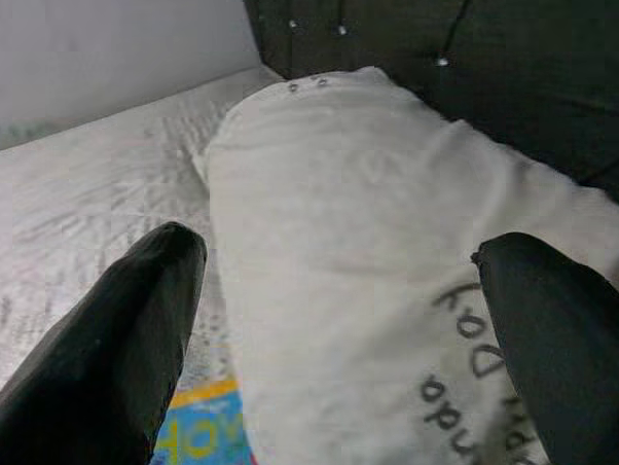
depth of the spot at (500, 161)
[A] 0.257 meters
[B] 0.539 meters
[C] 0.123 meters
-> [A]
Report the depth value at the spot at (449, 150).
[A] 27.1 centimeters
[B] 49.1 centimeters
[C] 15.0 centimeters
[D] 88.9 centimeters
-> [A]
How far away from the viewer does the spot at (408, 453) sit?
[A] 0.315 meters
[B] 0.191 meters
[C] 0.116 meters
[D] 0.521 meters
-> [B]
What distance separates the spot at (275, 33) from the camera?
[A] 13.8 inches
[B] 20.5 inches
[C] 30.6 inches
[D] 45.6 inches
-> [C]
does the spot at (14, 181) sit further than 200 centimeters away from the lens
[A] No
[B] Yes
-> [A]
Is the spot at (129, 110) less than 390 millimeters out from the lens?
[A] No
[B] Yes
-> [A]
